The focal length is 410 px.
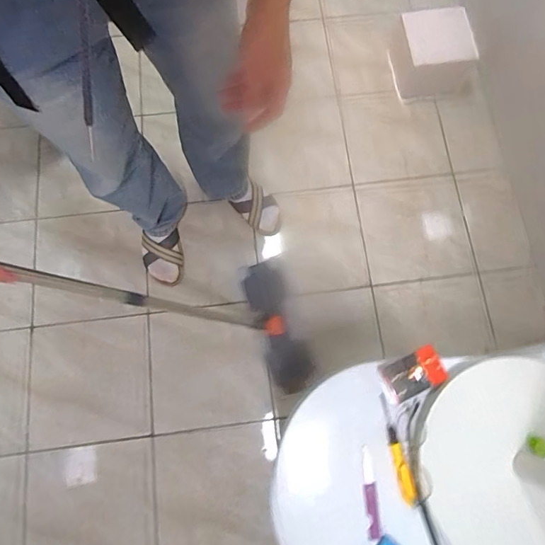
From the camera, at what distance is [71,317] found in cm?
114.0

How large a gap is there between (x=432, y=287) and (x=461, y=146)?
43.9 centimetres

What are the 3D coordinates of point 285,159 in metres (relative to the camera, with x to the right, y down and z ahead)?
(0.041, -0.336, 1.195)

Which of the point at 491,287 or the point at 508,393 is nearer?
the point at 508,393

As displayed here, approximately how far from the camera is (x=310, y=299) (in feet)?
3.613

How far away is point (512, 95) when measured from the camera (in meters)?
1.121

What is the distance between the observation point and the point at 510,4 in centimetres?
103.1

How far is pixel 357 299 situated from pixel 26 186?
1000mm

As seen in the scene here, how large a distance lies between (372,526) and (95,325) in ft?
2.737

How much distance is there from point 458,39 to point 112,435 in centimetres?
138.8

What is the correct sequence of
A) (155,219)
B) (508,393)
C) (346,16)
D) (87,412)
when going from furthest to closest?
(346,16)
(87,412)
(155,219)
(508,393)

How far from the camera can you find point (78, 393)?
1101 mm

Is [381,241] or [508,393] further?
[381,241]

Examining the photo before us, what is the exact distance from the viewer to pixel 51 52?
0.500 meters

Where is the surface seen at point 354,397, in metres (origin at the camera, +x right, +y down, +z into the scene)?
(0.129, 0.190, 0.647)

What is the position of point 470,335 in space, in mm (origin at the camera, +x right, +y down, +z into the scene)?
(517, 162, 1068)

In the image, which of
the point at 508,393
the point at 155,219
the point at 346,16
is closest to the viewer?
the point at 508,393

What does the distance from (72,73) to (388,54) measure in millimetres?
1037

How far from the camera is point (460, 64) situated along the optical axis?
3.854 ft

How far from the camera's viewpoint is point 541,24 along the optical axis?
0.967 meters

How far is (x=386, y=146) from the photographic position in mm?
1183

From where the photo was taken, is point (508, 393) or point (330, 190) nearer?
point (508, 393)

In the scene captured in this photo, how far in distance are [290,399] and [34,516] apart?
0.661 meters
